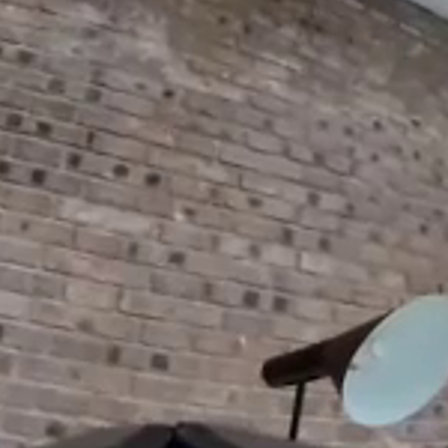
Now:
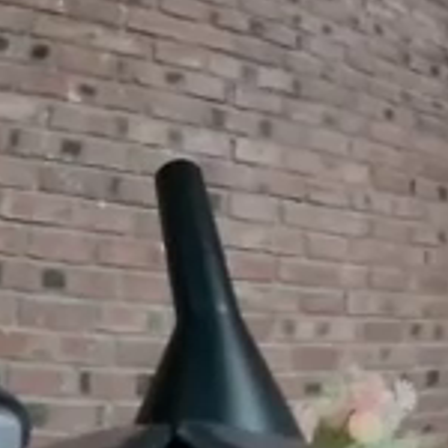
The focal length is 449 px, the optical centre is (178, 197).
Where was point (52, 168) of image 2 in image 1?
[161, 274]
